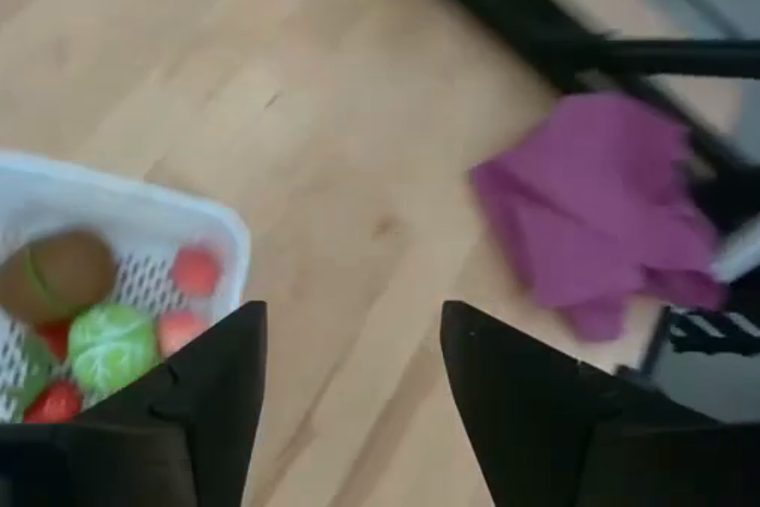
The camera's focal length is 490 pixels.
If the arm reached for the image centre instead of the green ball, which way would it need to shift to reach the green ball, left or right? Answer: left
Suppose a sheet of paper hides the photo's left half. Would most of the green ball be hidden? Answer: yes
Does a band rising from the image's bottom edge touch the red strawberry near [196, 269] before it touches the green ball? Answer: no
